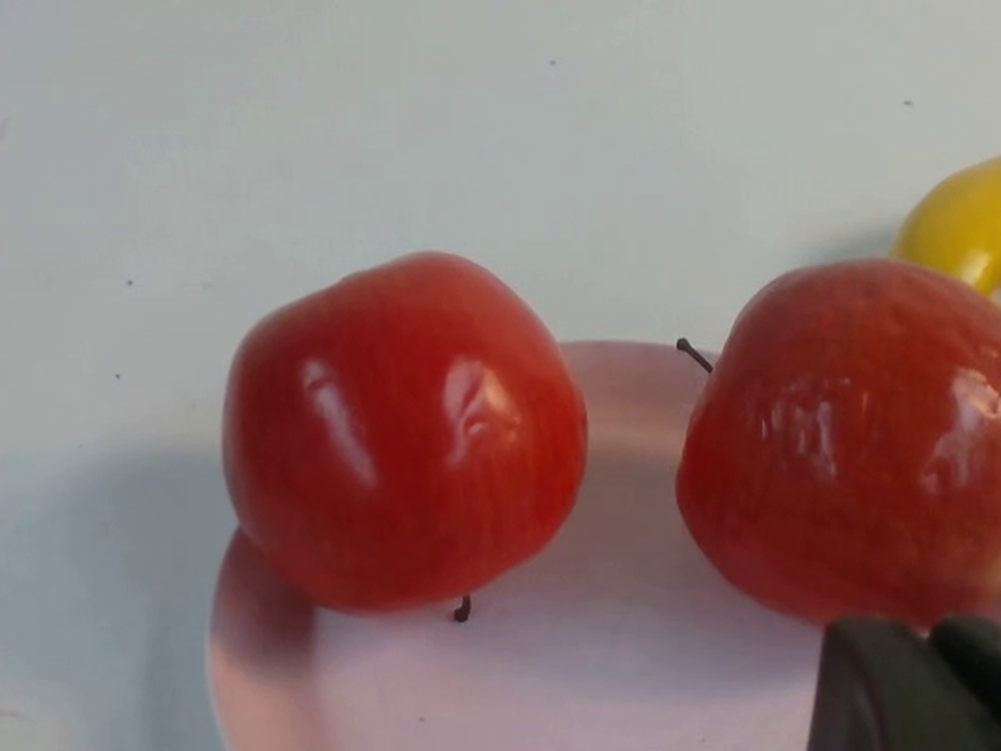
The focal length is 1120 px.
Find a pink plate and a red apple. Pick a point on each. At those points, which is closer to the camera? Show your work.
Pink plate: at (599, 737), depth ≈ 24.6 cm
Red apple: at (877, 442), depth ≈ 19.6 cm
Depths: 19.6 < 24.6
Closer: red apple
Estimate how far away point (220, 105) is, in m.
0.469
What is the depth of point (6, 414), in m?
0.333
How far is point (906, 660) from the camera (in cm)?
9.9
